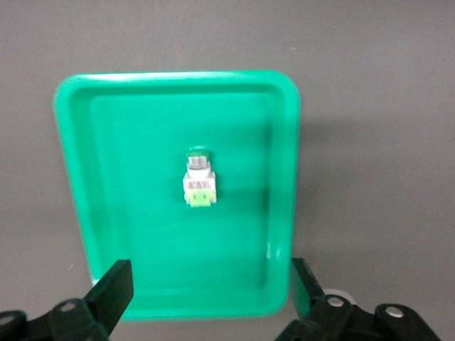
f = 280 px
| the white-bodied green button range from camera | 12.7 inches. |
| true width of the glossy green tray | 10.5 inches. |
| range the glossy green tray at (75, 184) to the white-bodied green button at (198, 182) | 5.8 inches. |
